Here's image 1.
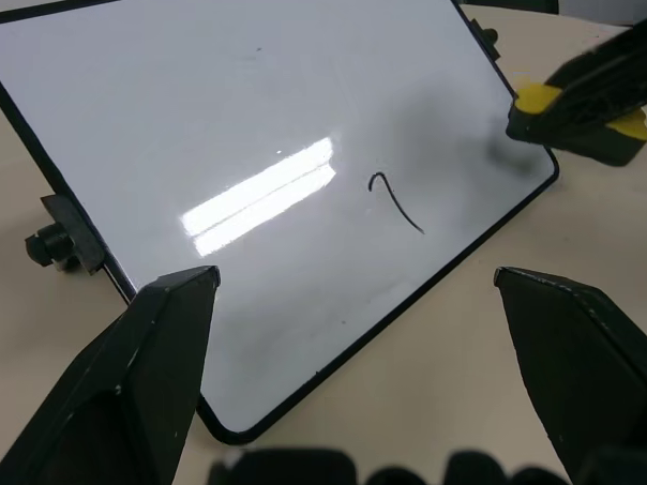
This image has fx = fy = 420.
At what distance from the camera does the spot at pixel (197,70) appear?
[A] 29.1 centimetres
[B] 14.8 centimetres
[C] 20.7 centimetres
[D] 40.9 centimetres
C
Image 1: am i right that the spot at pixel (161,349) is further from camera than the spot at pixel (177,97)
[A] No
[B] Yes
A
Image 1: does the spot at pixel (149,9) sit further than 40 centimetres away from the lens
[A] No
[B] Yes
A
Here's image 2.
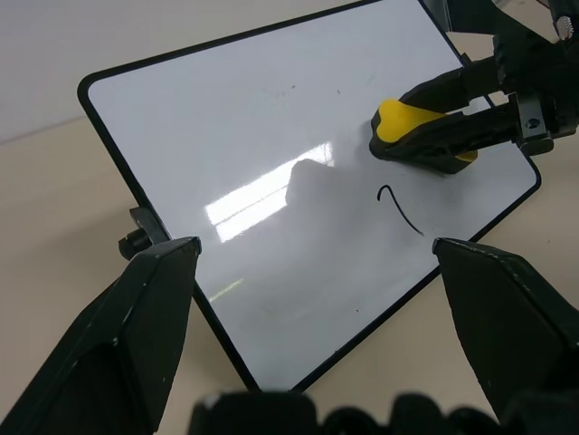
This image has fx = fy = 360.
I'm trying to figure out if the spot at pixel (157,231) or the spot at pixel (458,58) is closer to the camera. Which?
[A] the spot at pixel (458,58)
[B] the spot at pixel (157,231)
B
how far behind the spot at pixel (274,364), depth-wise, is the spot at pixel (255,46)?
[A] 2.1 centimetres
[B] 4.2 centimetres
B
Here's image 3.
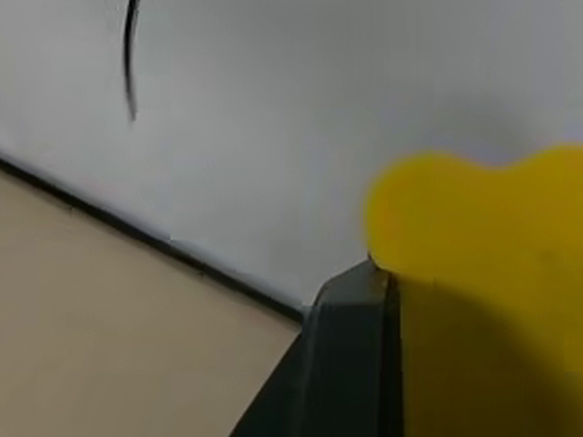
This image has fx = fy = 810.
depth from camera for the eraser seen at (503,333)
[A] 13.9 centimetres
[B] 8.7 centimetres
B
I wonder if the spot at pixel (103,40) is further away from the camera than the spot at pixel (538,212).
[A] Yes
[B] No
A
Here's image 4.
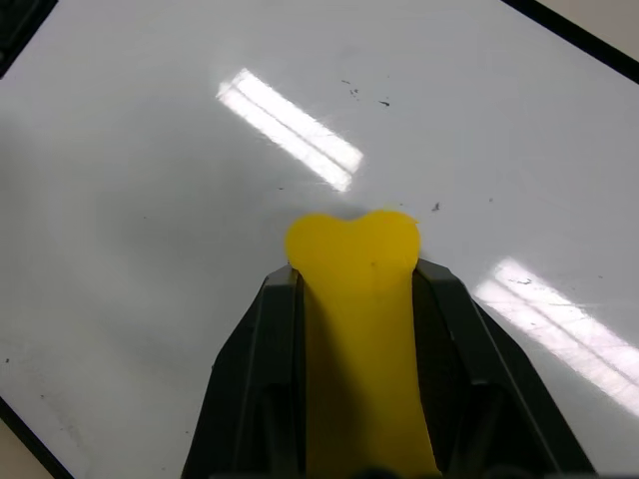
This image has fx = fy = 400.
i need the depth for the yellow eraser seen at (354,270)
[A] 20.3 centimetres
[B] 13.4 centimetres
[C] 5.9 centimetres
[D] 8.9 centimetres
D
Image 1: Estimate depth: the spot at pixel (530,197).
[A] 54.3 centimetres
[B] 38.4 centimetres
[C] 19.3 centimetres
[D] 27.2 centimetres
D
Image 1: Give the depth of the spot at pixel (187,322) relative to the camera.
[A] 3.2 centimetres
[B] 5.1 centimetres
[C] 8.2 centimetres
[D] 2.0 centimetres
C
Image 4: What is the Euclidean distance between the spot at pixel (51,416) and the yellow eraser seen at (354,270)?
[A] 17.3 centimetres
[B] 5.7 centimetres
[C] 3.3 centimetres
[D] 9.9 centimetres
D
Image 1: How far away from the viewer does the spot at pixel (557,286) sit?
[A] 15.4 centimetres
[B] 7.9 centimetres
B
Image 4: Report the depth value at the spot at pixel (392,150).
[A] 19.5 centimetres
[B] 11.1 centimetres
B
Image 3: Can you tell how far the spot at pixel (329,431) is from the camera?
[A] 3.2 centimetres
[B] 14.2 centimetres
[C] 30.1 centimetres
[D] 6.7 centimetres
D
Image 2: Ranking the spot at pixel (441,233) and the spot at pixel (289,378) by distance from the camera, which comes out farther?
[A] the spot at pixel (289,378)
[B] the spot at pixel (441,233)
B
